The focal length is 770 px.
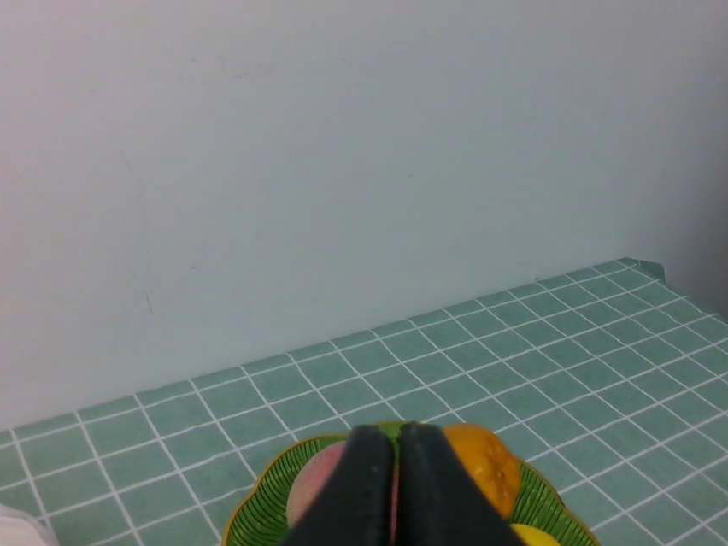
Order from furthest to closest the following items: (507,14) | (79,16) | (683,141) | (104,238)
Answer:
(683,141) → (507,14) → (104,238) → (79,16)

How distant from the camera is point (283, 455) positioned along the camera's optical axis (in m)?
0.557

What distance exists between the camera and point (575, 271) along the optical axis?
96.0 cm

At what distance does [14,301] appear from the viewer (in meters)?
0.556

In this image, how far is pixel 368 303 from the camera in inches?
30.39

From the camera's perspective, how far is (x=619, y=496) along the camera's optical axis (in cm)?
61.4

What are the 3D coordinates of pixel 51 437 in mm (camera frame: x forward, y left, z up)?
(603, 241, -128)

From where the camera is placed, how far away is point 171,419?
638 mm

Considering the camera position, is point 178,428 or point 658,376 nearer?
point 178,428

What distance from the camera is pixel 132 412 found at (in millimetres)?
641

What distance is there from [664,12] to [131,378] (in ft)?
2.069

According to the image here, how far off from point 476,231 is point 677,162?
0.325 meters

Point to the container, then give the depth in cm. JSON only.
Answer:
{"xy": [260, 519], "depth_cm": 51.0}

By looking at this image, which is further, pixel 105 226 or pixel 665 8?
pixel 665 8

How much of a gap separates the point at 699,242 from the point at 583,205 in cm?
30.4

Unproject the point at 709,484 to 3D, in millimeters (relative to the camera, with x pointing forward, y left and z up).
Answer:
(640, -290, -177)

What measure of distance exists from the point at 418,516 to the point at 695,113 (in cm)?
94.5

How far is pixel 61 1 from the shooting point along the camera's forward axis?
0.476 meters
